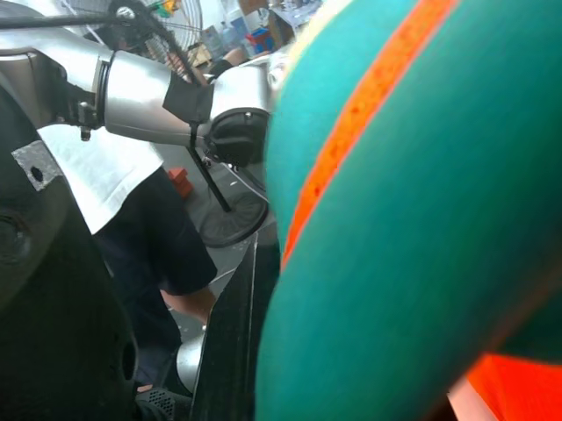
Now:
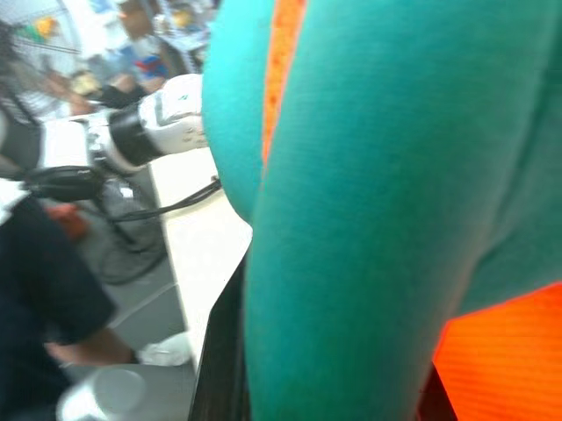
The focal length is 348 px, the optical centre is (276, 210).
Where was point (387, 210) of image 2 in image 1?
out of view
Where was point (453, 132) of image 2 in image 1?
out of view
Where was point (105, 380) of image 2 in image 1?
hidden
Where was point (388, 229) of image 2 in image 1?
out of view
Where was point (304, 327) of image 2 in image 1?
out of view
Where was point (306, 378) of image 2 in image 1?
out of view
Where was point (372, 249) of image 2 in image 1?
out of view
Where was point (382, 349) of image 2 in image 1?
out of view
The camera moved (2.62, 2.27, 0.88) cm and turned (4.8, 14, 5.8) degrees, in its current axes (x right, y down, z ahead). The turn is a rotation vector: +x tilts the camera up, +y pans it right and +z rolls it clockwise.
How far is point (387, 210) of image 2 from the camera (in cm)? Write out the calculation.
In image 1: out of view, so can't triangulate
Estimated depth ≈ 5.0 cm
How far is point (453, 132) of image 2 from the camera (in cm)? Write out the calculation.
In image 1: out of view, so can't triangulate
Estimated depth ≈ 4.8 cm
